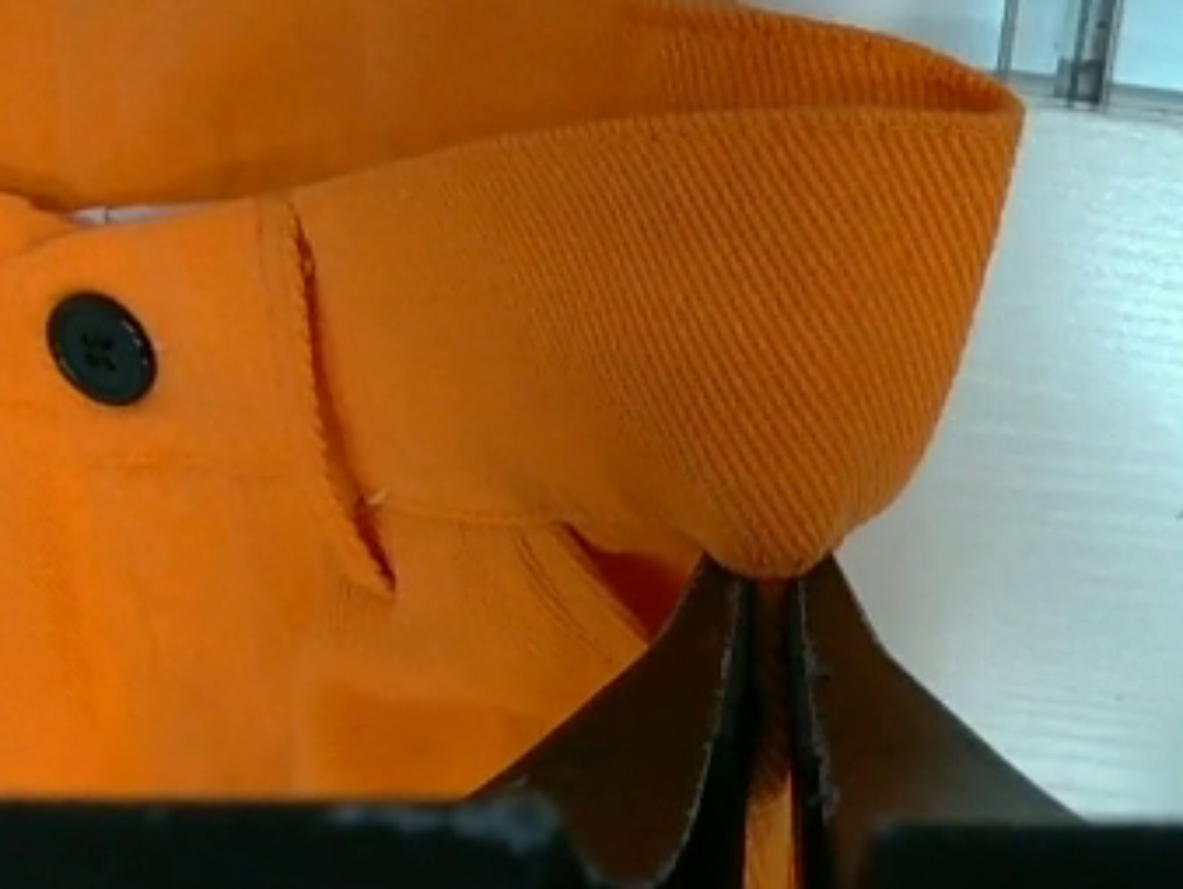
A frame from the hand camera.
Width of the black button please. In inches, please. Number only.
0.8
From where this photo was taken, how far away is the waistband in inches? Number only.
5.9
